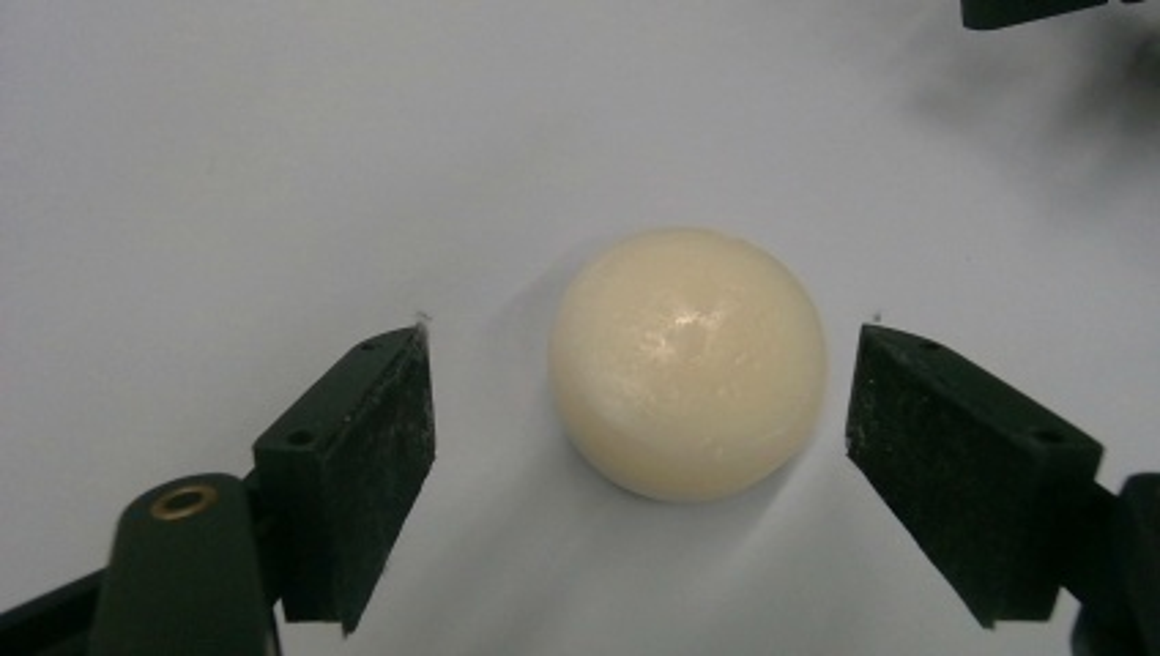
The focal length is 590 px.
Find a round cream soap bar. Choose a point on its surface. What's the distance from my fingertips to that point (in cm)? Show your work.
Where the fingertips would meet: pixel (634, 362), depth ≈ 11.2 cm
Round cream soap bar: pixel (688, 356), depth ≈ 13.1 cm
Ahead = object depth − fingertip depth = 13.1 − 11.2 = 1.9 cm
Right of the fingertips ≈ 1.4 cm
Down from the fingertips ≈ 0.0 cm
Total distance = √(ahead² + right² + down²) = √(1.9² + 1.4² + 0.0²) = 2.4 cm
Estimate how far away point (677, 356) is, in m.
0.131
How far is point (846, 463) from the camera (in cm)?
15.8
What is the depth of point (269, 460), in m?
0.066
